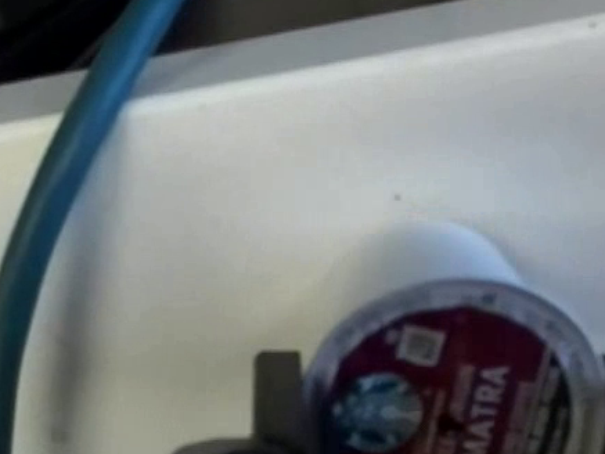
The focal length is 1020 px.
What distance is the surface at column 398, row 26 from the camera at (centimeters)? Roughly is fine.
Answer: 21 cm
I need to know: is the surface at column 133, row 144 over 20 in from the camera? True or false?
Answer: false
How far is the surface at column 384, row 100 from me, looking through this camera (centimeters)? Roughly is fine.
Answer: 19 cm
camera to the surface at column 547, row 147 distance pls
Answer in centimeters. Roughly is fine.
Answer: 20 cm
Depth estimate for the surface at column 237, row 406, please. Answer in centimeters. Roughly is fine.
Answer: 22 cm
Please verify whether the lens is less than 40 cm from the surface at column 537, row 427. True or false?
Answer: true
